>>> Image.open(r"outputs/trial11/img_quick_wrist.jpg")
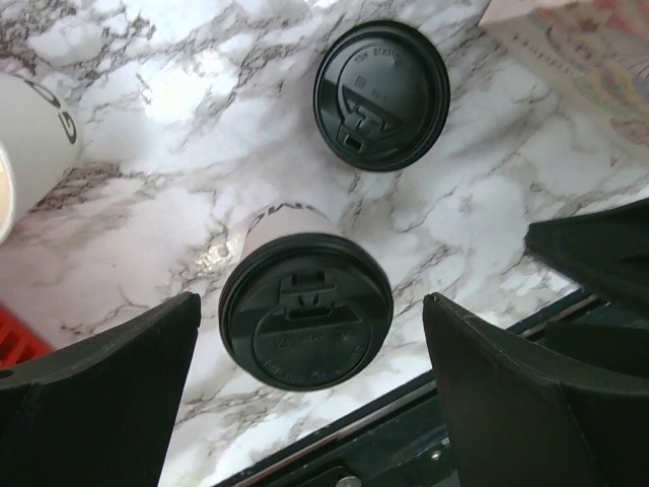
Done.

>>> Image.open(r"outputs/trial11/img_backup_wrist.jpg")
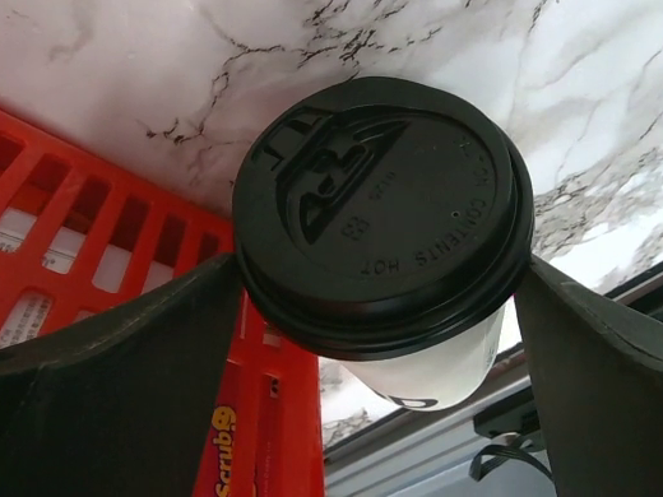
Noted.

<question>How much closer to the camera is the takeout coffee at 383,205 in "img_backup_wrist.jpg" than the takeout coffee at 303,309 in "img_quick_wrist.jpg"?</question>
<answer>57 millimetres.</answer>
